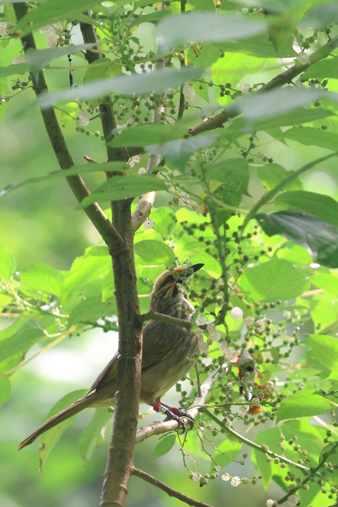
What's the depth to the tree branch located at x=190, y=410? Tell me briefly.
Answer:
The camera is separated from the tree branch located at x=190, y=410 by 65.4 centimetres.
